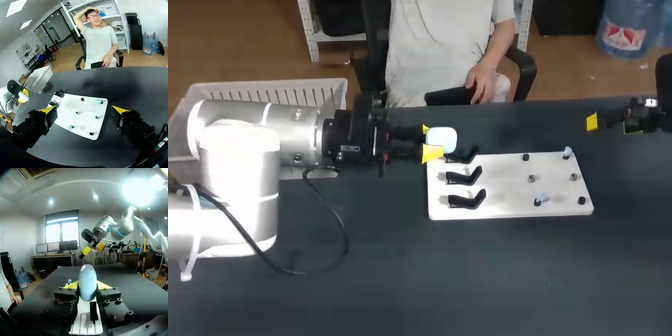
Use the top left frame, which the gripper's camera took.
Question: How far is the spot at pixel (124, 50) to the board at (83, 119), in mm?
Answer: 2073 millimetres.

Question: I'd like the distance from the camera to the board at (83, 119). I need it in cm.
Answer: 25.0 centimetres.

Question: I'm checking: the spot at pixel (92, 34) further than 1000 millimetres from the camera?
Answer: Nope.

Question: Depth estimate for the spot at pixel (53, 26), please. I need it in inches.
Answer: 123.8 inches.

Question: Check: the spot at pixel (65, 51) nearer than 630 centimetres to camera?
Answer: Yep.

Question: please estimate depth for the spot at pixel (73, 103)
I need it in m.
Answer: 0.317 metres.

